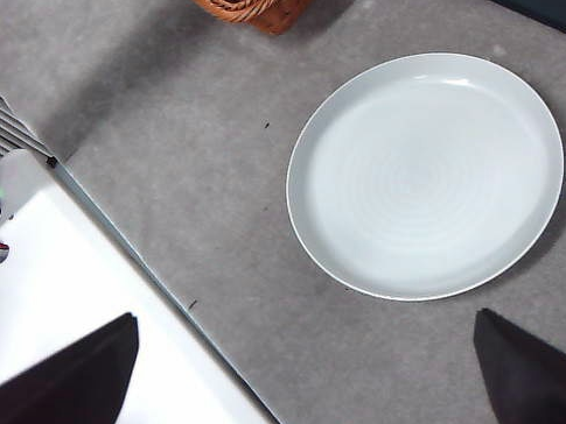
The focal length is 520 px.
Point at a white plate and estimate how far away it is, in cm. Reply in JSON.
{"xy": [426, 168], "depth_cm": 37.1}
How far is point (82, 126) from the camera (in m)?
0.531
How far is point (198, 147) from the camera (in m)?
0.462
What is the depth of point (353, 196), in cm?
38.3
